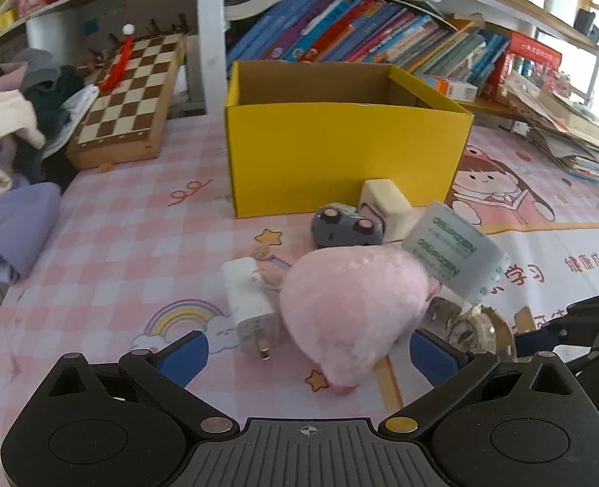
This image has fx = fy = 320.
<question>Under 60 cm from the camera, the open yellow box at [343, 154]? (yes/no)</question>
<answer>Yes.</answer>
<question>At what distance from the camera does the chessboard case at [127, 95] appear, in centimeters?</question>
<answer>40 cm.</answer>
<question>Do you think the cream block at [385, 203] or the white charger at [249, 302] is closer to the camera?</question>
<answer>The white charger.</answer>
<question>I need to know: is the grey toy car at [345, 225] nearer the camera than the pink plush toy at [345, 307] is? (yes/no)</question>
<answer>No.</answer>
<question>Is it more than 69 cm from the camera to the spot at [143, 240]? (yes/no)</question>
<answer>No.</answer>
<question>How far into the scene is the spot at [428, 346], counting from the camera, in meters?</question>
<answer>0.11 m.</answer>
